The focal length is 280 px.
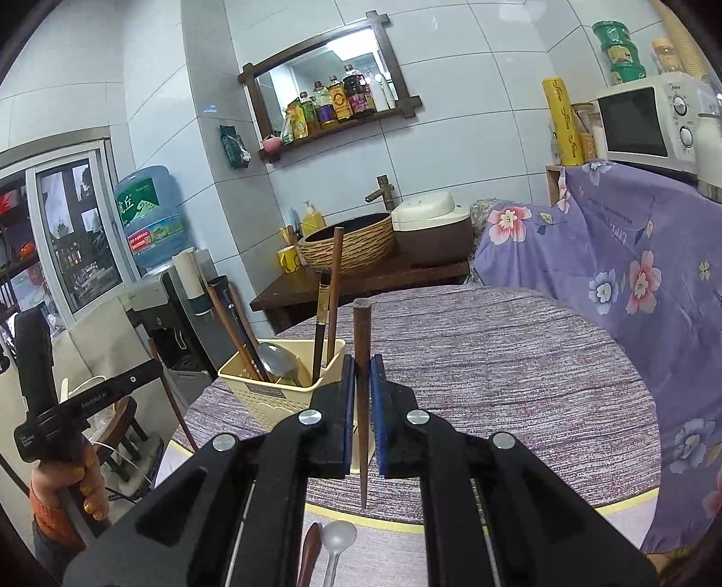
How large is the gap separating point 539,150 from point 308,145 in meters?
1.059

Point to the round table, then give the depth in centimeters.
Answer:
(520,372), 33.8 centimeters

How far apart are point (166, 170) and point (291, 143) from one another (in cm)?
55.7

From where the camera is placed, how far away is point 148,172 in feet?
2.452

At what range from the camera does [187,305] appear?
88.2cm

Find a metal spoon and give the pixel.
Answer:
(337,540)

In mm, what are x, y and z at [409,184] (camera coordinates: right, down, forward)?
(210, -474, 1145)

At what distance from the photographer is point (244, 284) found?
1061 mm

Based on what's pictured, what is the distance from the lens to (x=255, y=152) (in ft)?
3.782

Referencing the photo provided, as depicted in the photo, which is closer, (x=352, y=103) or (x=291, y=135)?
(x=352, y=103)

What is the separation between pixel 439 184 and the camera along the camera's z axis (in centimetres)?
111.5

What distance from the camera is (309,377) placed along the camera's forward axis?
30.6 centimetres

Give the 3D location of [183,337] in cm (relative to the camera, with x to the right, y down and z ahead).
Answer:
(-68.4, 17.0, 90.6)

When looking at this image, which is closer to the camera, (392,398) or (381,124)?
(392,398)

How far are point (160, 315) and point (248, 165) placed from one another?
2.444ft

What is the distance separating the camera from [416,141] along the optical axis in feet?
3.453

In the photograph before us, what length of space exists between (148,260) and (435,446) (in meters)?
1.162

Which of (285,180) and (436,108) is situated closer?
(436,108)

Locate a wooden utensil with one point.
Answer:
(310, 558)

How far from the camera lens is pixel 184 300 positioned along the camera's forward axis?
87.1 centimetres
